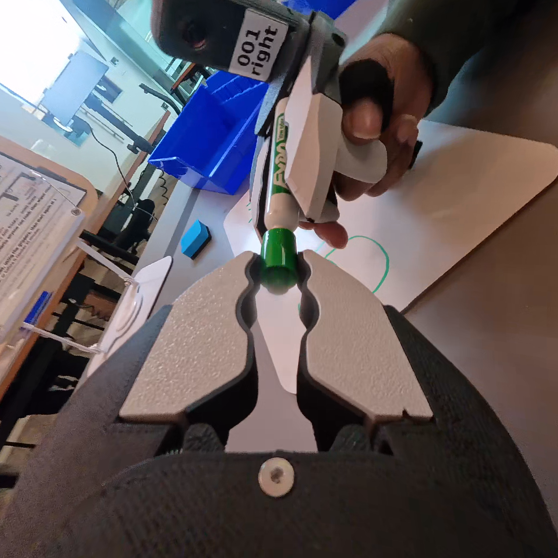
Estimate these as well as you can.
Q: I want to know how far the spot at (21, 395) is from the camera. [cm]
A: 135.5 cm
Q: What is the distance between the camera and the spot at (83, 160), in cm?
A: 442.9 cm
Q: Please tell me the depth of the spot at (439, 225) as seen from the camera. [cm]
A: 19.9 cm
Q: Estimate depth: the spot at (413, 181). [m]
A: 0.234 m
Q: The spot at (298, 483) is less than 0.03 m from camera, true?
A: no
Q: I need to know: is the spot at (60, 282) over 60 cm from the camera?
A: yes
